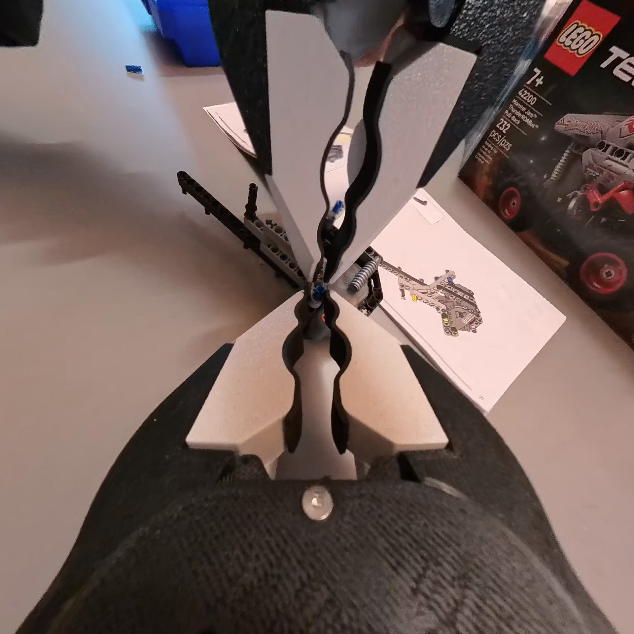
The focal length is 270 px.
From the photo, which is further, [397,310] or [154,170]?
[154,170]

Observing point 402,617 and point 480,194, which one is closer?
point 402,617

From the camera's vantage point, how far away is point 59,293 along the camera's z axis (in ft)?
0.559

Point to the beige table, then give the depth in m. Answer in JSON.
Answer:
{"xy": [103, 343], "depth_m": 0.161}

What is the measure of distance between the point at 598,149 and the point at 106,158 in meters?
0.390

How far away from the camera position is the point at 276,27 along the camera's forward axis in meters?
0.071

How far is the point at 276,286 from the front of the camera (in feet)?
0.645

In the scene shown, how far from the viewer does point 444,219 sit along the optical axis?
25.4 centimetres

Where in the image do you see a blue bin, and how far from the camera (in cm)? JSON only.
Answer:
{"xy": [185, 31], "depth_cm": 28.7}

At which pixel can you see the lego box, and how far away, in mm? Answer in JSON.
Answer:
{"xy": [566, 171], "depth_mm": 214}

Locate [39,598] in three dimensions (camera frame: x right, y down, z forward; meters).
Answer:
(-0.116, 0.117, 0.111)

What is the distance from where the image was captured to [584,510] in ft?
0.514

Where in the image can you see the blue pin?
(319, 287)

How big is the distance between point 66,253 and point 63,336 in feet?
0.213

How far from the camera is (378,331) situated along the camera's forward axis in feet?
0.333

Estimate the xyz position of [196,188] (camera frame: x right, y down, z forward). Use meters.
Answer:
(-0.082, -0.088, 0.181)

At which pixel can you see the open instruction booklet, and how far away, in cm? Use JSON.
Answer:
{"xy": [463, 326], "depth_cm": 20.3}

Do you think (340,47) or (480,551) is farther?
(340,47)

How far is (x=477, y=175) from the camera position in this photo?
0.905 feet

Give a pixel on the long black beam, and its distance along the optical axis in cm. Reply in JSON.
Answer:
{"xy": [212, 205], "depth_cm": 17.8}

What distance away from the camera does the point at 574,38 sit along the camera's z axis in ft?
0.611

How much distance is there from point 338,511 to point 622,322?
0.299m

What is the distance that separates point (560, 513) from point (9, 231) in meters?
0.397
